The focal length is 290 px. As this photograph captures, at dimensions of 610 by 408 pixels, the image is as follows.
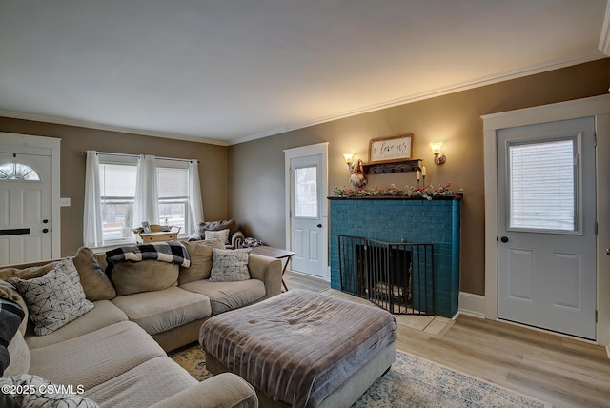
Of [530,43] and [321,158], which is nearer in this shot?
[530,43]

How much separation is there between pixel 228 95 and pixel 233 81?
48 centimetres

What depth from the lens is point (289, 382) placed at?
1524 millimetres

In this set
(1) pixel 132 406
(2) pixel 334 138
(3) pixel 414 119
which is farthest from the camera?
(2) pixel 334 138

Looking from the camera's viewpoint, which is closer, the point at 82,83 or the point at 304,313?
the point at 304,313

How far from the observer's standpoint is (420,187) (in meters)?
3.61

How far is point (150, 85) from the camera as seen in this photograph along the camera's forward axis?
3258 millimetres

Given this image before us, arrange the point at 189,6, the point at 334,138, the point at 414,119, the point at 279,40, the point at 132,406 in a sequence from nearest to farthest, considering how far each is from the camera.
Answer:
1. the point at 132,406
2. the point at 189,6
3. the point at 279,40
4. the point at 414,119
5. the point at 334,138

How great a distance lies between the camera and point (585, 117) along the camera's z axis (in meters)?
2.65

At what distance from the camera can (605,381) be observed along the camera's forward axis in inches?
82.7

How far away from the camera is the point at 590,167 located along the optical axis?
2.63 metres

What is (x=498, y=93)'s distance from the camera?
3.09m

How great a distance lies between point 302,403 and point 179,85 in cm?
326

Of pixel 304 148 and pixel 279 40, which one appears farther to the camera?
pixel 304 148

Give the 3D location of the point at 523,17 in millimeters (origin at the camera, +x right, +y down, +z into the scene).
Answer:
(1569, -1337, 2088)

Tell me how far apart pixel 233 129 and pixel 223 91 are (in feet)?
6.37

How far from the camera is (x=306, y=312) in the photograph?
7.43ft

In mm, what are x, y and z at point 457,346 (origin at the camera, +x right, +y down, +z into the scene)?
(1379, 1284, 2623)

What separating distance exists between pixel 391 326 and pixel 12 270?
2.91m

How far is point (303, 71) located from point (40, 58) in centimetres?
239

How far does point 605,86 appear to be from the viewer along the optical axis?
257 cm

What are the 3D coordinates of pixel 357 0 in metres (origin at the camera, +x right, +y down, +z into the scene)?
(0.34, -1.32, 1.89)

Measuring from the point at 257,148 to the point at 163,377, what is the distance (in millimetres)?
4864
